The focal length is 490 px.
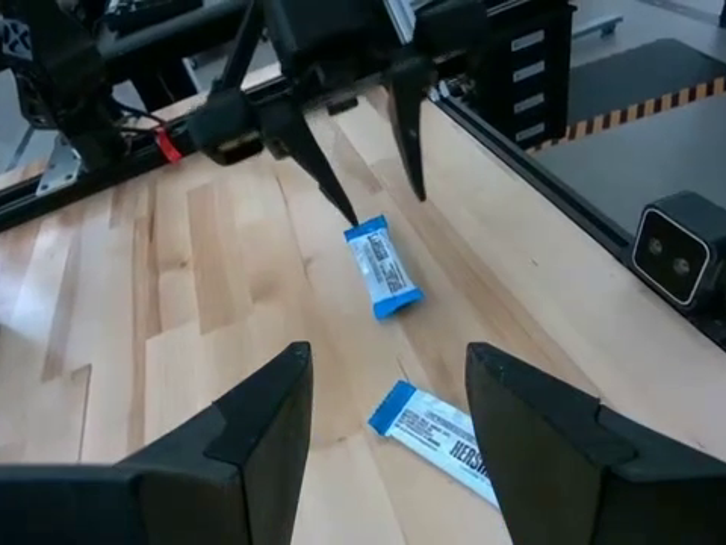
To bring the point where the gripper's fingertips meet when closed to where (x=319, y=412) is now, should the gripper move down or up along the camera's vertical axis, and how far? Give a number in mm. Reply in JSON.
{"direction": "down", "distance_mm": 62}

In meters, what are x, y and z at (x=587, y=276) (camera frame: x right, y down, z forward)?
(0.139, 0.002, 0.307)

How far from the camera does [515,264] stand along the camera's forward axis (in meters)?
0.328

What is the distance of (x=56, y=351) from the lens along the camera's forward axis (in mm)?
381

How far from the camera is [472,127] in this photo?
1.504ft

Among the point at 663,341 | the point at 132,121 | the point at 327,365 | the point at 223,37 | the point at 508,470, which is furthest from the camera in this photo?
the point at 223,37

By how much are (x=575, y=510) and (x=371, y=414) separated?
217 millimetres

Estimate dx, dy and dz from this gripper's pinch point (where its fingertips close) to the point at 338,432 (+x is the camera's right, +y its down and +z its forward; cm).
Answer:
(-2.0, 6.9, 16.3)

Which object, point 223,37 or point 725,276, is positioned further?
point 223,37

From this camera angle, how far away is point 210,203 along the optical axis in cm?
48.0

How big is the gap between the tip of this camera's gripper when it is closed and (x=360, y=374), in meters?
0.191

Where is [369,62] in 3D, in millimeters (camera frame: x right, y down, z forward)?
(4, -123, 290)

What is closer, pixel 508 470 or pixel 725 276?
pixel 508 470

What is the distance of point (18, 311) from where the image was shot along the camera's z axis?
1.420 feet

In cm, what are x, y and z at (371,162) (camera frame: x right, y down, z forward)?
(0.7, -10.2, 46.0)

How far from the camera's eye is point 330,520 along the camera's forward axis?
0.240 m

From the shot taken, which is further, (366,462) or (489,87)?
(489,87)

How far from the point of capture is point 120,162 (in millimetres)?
559

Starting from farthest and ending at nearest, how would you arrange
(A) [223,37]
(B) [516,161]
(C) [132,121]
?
(A) [223,37], (C) [132,121], (B) [516,161]

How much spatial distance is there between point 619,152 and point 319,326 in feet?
5.645

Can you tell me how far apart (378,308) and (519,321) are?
87 mm

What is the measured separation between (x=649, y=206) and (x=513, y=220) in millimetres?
106

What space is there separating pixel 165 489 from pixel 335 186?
0.901ft

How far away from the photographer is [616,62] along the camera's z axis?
2142 millimetres

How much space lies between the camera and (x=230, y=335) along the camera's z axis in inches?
13.62

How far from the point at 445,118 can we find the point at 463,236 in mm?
176

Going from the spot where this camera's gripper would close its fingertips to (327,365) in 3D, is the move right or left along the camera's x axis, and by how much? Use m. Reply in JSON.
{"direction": "left", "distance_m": 0.029}
